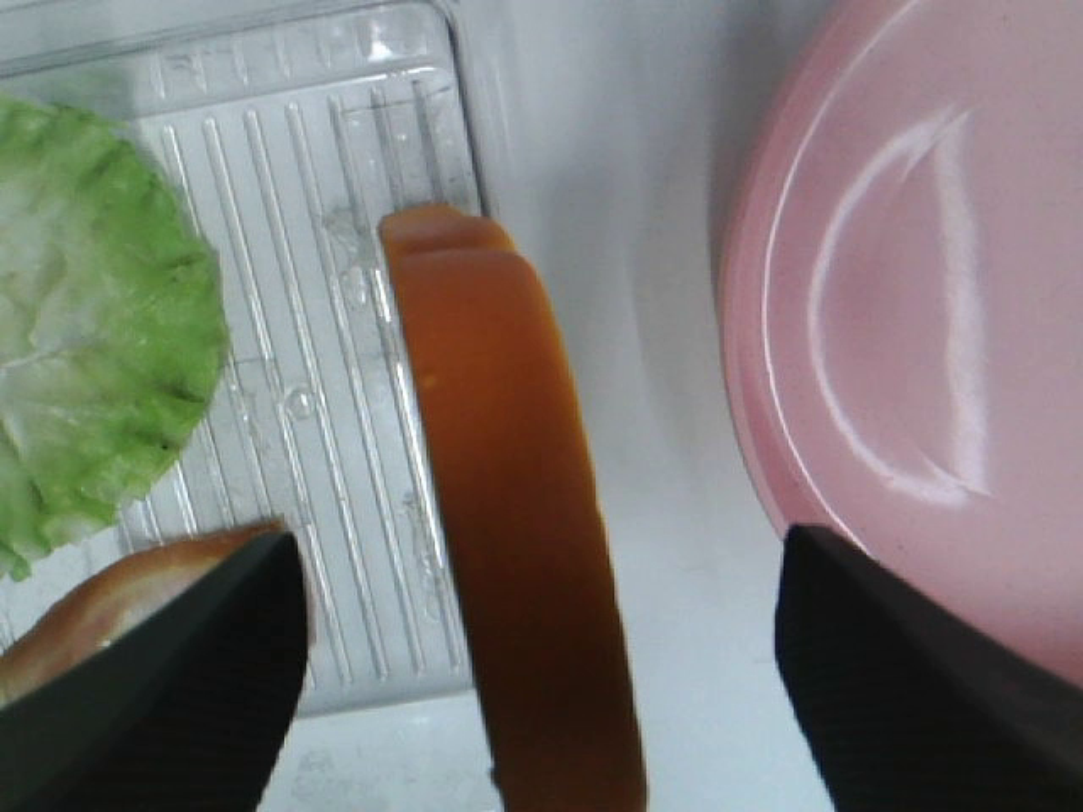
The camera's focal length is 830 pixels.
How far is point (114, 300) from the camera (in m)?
0.21
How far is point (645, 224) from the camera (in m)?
0.22
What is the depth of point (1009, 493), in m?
0.23
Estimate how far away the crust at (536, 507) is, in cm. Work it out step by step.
Actual size ≈ 1.8 cm
Endpoints: (444, 527), (596, 495)
Apparent size = √((596 - 444)² + (527 - 495)²) = 155 px
Depth = focal length · actual size / apparent size = 830 · 1.8 / 155 = 9.6 cm
